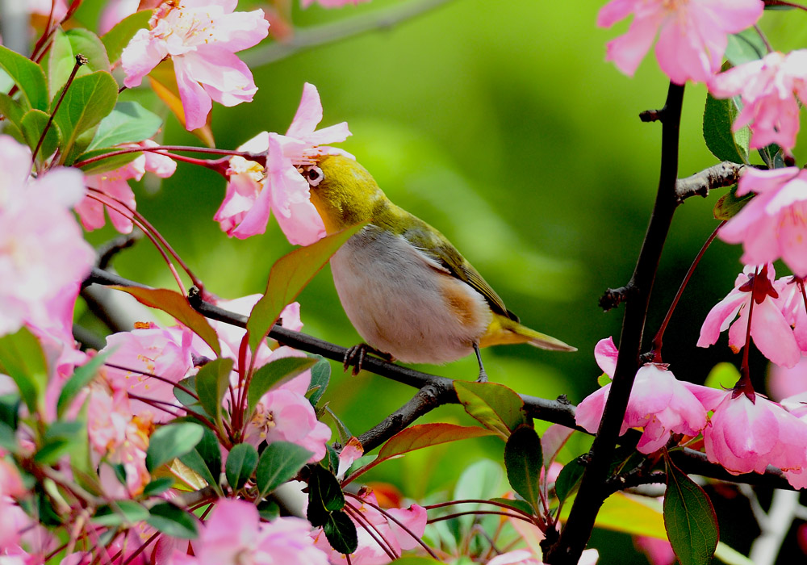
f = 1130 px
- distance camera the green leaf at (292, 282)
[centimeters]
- Its depth is about 31 cm.
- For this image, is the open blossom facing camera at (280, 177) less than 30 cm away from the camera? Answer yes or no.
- no
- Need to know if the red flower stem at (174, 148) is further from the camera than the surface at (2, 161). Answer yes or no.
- yes
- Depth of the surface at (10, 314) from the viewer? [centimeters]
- 25 cm or so.
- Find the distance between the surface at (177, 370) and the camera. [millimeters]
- 339 mm, roughly.
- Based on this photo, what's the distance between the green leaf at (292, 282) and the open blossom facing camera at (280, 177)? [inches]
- Straight line: 2 in.
